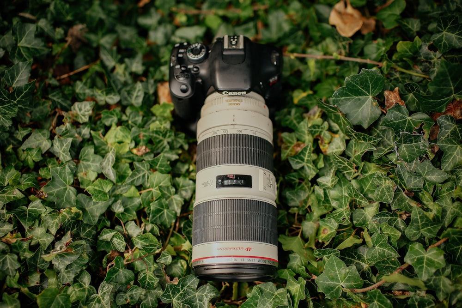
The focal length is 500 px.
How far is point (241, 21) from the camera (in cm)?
71.3
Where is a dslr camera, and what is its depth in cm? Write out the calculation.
Location: (232, 153)
Edge pixels: (224, 37), (239, 280)
Size in pixels = sqrt((239 - 224)**2 + (280 - 37)**2) = 243 px
Real size ~ 26.8 cm
Distance from the camera = focal length * real size / size in pixels = 500 * 26.8 / 243 = 55.1 cm
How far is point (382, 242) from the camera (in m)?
0.517
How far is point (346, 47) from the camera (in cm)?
64.3
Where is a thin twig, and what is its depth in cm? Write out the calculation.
Location: (353, 59)
Edge pixels: (285, 52), (428, 76)
Size in pixels = sqrt((428 - 285)**2 + (76 - 52)**2) = 145 px
Real size ~ 18.2 cm
Distance from the camera = focal length * real size / size in pixels = 500 * 18.2 / 145 = 62.8 cm
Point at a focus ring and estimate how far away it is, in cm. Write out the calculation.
Location: (235, 221)
Edge pixels: (193, 221), (276, 221)
Size in pixels = 276 - 193 = 83 px
Real size ~ 8.8 cm
Distance from the camera = focal length * real size / size in pixels = 500 * 8.8 / 83 = 53.0 cm
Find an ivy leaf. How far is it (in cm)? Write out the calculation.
Location: (360, 97)
Edge pixels: (352, 123), (369, 69)
Size in pixels = sqrt((369 - 352)**2 + (123 - 69)**2) = 57 px
Real size ~ 6.2 cm
Distance from the camera = focal length * real size / size in pixels = 500 * 6.2 / 57 = 54.4 cm
